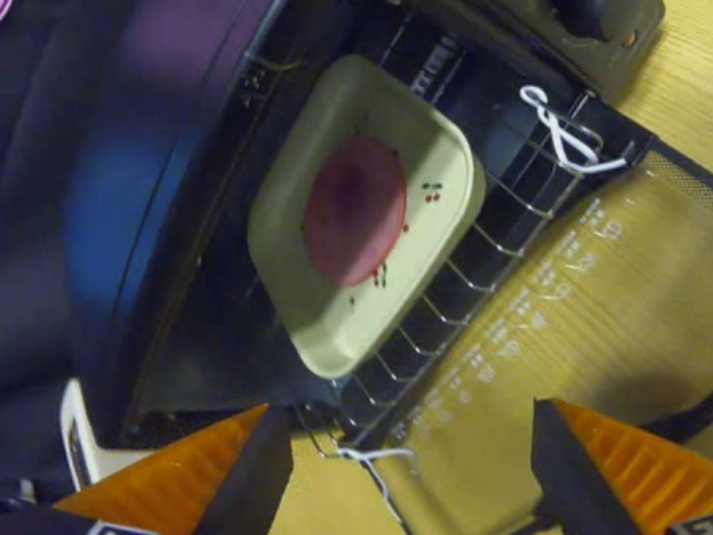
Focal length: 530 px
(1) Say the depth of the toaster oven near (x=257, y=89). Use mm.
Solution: The toaster oven near (x=257, y=89) sits about 138 mm away.
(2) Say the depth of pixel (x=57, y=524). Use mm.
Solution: Pixel (x=57, y=524) sits about 76 mm away.
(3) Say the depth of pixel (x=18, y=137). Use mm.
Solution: Pixel (x=18, y=137) sits about 562 mm away.
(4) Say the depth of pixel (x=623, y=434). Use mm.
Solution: Pixel (x=623, y=434) sits about 118 mm away.
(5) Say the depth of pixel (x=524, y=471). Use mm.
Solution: Pixel (x=524, y=471) sits about 268 mm away.
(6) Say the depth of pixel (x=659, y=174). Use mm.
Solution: Pixel (x=659, y=174) sits about 224 mm away.
